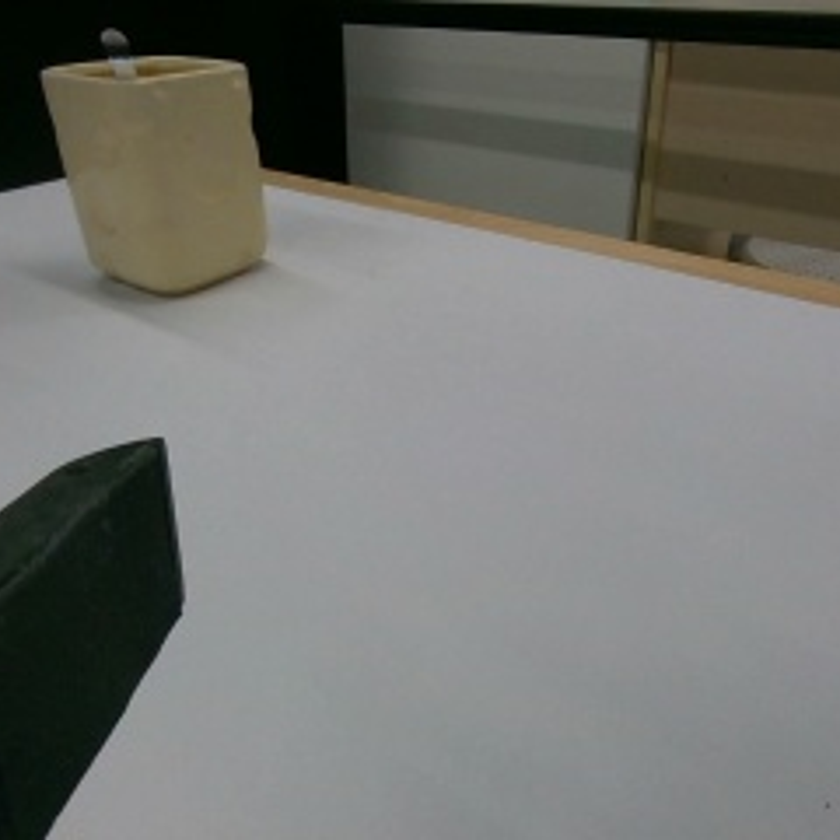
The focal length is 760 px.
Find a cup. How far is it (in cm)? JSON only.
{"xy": [159, 159], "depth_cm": 36.7}
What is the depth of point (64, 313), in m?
0.39
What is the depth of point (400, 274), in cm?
43.5
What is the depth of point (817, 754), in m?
0.17
